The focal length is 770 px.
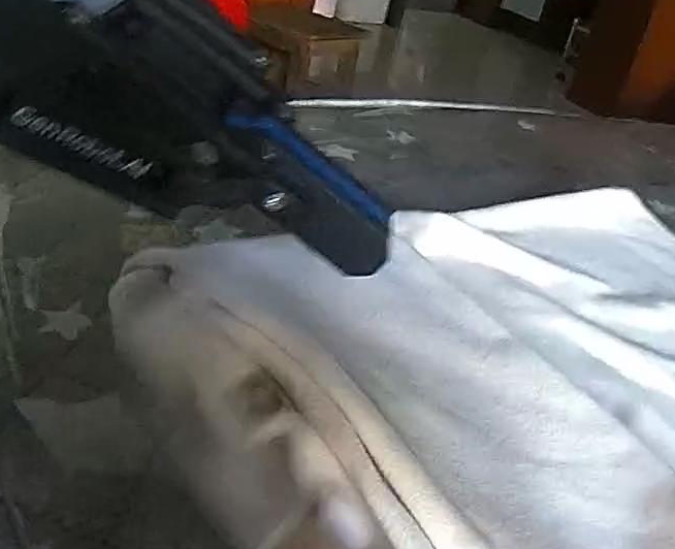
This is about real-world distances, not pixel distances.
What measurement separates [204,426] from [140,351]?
0.139 feet

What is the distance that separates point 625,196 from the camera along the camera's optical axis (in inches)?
17.20

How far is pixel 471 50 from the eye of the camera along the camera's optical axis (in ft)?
13.657

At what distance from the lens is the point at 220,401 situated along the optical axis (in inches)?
8.76

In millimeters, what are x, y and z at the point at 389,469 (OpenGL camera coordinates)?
(13, -50, -195)

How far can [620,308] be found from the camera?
33.0cm

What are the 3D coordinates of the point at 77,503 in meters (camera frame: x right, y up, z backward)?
(-0.074, -0.059, -0.198)

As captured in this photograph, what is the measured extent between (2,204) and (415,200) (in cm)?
21.2

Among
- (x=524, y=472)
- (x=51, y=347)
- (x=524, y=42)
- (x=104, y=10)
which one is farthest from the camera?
(x=524, y=42)

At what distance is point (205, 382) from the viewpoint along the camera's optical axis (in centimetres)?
22.8

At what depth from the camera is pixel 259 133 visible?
0.644 ft

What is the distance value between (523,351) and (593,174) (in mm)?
291

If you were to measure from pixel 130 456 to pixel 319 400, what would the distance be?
5.9 centimetres

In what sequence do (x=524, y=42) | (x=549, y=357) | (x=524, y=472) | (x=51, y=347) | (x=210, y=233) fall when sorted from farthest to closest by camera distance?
(x=524, y=42), (x=210, y=233), (x=549, y=357), (x=51, y=347), (x=524, y=472)

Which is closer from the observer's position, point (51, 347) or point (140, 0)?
point (140, 0)

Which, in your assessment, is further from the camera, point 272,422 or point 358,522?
point 272,422

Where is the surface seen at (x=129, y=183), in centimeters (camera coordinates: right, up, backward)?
(-4.8, 2.2, -17.3)

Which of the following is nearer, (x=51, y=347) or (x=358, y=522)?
(x=358, y=522)

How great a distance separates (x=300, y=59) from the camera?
2073 millimetres

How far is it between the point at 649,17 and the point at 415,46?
1246 millimetres

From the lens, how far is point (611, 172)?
1.751 feet

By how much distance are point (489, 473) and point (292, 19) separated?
6.994ft

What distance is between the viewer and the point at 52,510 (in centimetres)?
19.5
